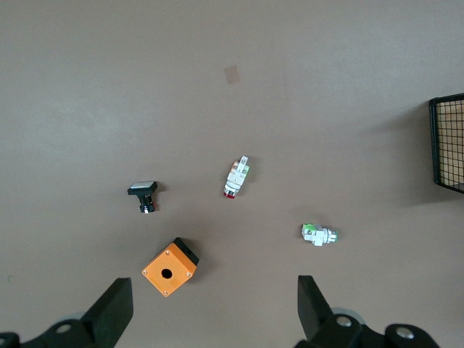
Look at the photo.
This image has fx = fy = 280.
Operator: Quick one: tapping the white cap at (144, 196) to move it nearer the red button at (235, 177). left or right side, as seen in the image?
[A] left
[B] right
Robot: [A] left
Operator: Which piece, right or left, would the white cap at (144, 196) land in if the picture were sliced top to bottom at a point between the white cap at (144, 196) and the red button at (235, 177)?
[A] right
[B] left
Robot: [B] left
